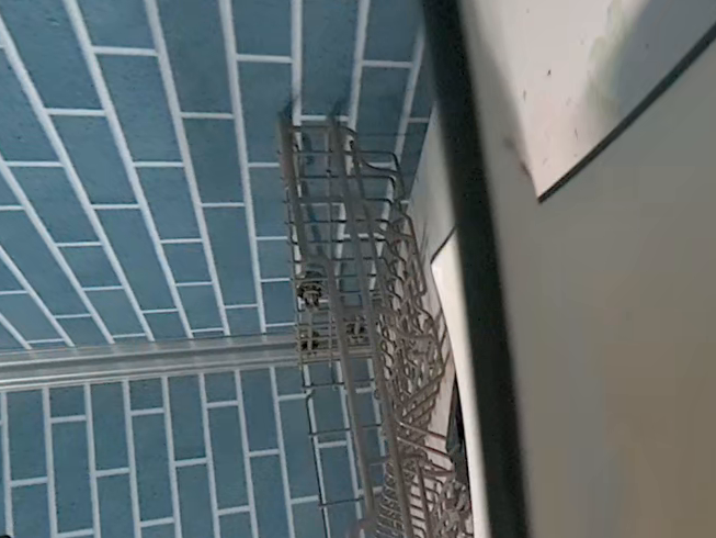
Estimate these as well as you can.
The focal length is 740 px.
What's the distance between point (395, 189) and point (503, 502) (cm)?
Around 64.4cm.
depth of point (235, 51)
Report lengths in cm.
It's roughly 56.1cm from the lens.
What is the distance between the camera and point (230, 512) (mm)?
That's 934mm.
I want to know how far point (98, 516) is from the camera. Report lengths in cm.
I'd say 93.0cm.
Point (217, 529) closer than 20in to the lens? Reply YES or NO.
NO
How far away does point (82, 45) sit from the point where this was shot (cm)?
55.5cm from the camera.
